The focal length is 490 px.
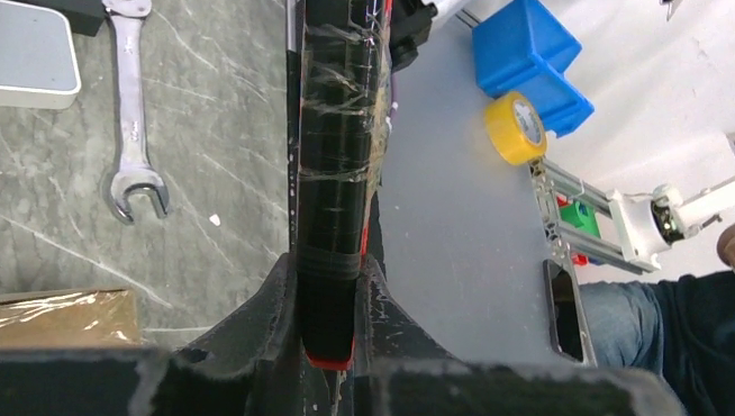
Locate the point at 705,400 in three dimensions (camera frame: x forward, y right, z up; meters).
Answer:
(0.961, 0.664, -0.379)

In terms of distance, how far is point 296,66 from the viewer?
530 mm

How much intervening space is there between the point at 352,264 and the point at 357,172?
0.95 inches

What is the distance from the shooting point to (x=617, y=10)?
1.115m

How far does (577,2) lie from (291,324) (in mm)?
1177

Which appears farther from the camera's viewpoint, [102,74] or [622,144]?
[622,144]

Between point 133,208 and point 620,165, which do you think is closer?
point 133,208

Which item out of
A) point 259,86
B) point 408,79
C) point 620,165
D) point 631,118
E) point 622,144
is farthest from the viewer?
point 620,165

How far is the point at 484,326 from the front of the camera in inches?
23.65

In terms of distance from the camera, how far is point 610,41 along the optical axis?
3.964 ft

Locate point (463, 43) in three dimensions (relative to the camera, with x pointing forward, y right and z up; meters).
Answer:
(0.850, 0.167, 0.287)

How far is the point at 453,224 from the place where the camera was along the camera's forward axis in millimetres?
632

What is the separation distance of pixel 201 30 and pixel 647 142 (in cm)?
170.4

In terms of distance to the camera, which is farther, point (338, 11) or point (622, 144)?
point (622, 144)

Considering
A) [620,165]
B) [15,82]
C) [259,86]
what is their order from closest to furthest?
[15,82] → [259,86] → [620,165]

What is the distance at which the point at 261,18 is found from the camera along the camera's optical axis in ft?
1.709

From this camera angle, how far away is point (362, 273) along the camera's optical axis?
0.402 ft

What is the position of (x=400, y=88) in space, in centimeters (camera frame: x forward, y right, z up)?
(66.0, 4.5, 16.2)

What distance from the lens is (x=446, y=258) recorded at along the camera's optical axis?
0.595 metres

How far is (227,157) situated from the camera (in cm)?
42.6

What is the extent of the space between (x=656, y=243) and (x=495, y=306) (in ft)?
1.827

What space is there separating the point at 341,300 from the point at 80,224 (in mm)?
292

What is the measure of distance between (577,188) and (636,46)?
568mm
